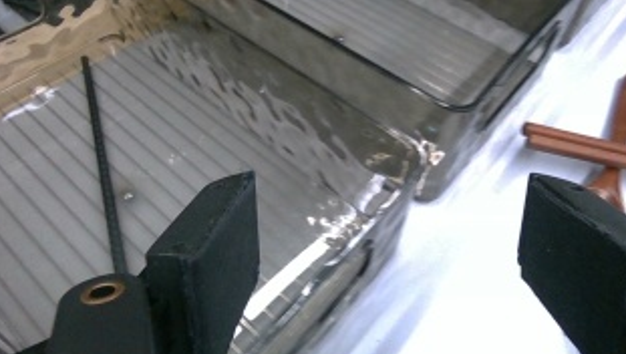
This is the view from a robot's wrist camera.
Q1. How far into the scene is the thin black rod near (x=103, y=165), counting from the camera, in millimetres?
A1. 257 mm

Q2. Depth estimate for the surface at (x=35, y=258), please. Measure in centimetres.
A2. 22.9 cm

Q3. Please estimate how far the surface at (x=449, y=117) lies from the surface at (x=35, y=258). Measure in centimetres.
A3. 21.1 cm

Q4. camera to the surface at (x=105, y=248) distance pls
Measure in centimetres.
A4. 23.0 cm

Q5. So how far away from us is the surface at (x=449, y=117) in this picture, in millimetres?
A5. 178 mm

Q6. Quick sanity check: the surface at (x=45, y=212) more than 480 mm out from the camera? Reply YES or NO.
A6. NO

